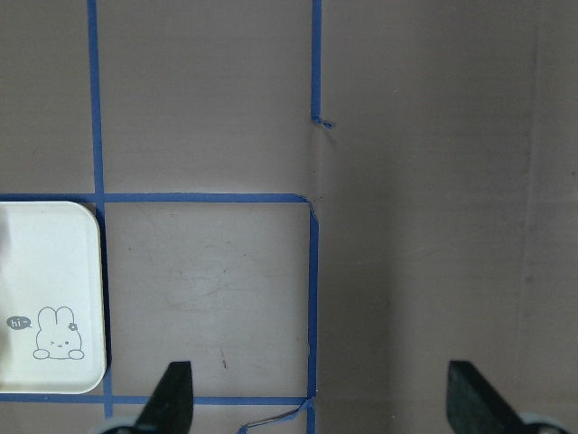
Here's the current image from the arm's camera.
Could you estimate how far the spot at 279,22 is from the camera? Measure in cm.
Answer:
Approx. 45 centimeters
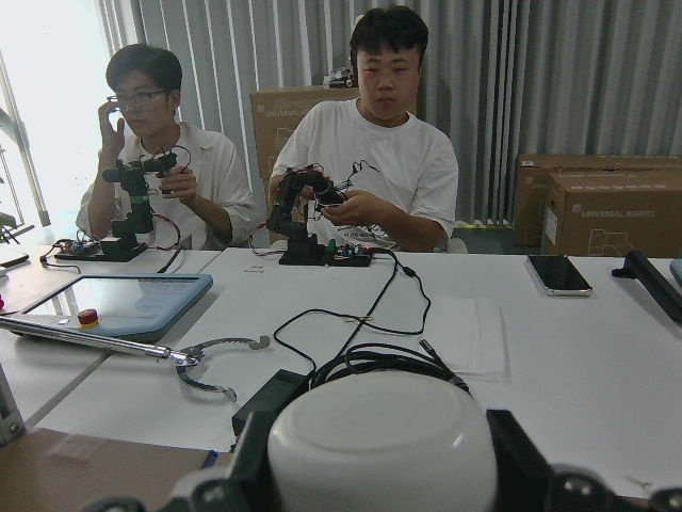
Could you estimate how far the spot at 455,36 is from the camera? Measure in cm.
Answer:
Approx. 292 centimeters
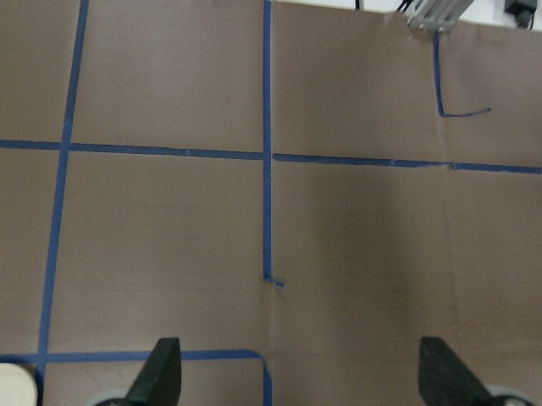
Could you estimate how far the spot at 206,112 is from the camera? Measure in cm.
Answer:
Approx. 50 centimeters
